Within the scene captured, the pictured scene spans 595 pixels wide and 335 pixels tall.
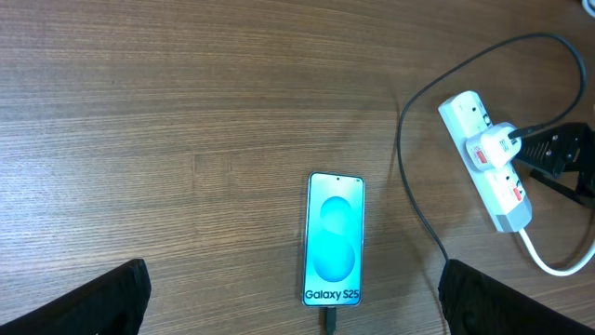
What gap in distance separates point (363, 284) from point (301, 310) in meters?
0.081

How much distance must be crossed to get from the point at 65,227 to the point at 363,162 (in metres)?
0.316

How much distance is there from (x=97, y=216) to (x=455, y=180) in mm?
433

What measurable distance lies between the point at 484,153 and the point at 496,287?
1.198 feet

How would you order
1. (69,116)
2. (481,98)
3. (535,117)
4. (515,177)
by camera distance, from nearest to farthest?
1. (69,116)
2. (515,177)
3. (481,98)
4. (535,117)

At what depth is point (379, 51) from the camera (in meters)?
0.411

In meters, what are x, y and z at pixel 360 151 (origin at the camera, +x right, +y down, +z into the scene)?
(0.077, -0.022, 0.379)

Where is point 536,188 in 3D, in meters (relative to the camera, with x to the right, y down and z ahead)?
(0.381, 0.032, 0.477)

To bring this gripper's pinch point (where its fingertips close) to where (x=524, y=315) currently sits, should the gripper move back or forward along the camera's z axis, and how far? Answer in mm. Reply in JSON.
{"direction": "back", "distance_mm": 34}

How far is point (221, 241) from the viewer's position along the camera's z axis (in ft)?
1.016

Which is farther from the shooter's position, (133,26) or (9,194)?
(133,26)

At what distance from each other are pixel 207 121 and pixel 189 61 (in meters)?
0.068

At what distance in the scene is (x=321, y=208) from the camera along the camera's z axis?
342 mm

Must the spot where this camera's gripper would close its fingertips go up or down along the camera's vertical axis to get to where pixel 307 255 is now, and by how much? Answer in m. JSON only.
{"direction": "down", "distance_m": 0.061}

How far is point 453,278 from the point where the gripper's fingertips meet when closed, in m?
0.047

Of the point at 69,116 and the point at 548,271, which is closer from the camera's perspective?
the point at 69,116

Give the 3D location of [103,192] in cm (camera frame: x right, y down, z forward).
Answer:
(-18.3, 2.2, 28.1)

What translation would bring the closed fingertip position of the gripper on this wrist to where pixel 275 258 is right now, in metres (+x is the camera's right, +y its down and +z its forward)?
(-0.024, 0.063, 0.230)

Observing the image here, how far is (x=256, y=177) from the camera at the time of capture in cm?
33.1

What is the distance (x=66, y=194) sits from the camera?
0.271 metres

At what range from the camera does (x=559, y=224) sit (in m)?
0.482

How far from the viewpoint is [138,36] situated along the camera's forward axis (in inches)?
12.26

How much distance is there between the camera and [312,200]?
34.1 cm

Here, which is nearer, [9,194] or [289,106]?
[9,194]

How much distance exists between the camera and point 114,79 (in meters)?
0.298

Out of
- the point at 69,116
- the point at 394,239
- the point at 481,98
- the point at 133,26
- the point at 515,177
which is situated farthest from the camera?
the point at 481,98
